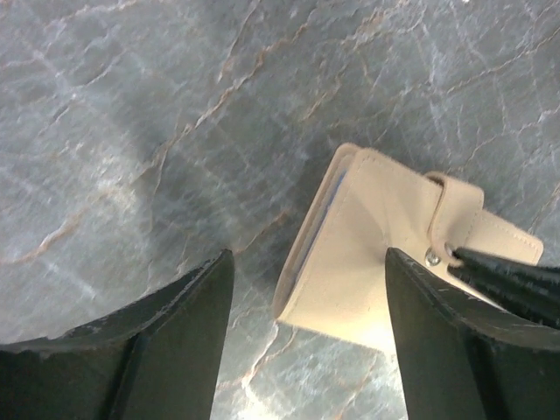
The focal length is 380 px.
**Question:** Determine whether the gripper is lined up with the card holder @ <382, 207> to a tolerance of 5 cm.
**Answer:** yes

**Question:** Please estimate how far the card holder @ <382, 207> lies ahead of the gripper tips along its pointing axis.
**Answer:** 14 mm

